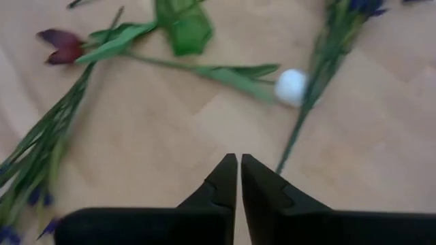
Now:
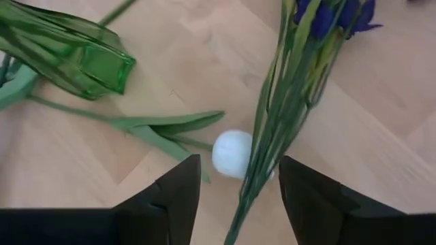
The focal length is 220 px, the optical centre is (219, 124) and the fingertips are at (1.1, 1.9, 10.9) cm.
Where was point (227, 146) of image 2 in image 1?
[287, 80]
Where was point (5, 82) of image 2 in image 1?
[109, 41]
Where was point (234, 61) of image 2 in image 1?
[287, 33]
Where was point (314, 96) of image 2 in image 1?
[347, 48]
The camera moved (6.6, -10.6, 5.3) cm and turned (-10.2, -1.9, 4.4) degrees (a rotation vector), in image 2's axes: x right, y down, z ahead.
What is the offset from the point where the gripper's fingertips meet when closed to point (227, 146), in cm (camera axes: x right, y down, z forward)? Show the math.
Same point in image 1: (287, 80)
Lens distortion: small
Without the rotation = (287, 80) rotated by (10.2, 1.9, -4.4) degrees = (294, 31)
Parallax in y = 31 - 146 = -115 px
Pixels from centre = 31 - 124 = -93 px
Depth = (focal length × move down - pixels from centre × move ahead) / parallax = (220 × (-10.6) - (-93) × 5.3) / (-115) = (-2332 - (-492.9)) / (-115) = -1839.1 / (-115) = 16.0 cm
Right of the camera = (x - centre x) × depth / focal length = (227 - 219) × 16.0 / 220 = 0.6 cm
Down from the camera = (y - centre y) × depth / focal length = (146 - 124) × 16.0 / 220 = 1.6 cm
From the fingertips = (right, down, depth) - fingertips = (0.6, 1.6, 16.0) - (1.1, 1.9, 10.9) = (-0.5, -0.3, 5.1) cm
If I closed now, would that point be between the fingertips? no
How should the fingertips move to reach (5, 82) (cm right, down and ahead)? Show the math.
Same point in image 1: (109, 41)
Lens distortion: small
Without the rotation = (109, 41) rotated by (10.2, 1.9, -4.4) degrees = (101, 4)
Parallax in x = 101 - 5 = 96 px
Pixels from centre = 101 - 219 = -118 px
Depth = (focal length × move right - pixels from centre × move ahead) / parallax = (220 × 6.6 - (-118) × 5.3) / 96 = (1452 - (-625.4)) / 96 = 2077.4 / 96 = 21.6 cm
Right of the camera ≈ -21.2 cm
Down from the camera ≈ -4.2 cm
From the fingertips = (right, down, depth) - fingertips = (-21.2, -4.2, 21.6) - (1.1, 1.9, 10.9) = (-22.3, -6.1, 10.7) cm
If I closed now, would that point be between the fingertips? no
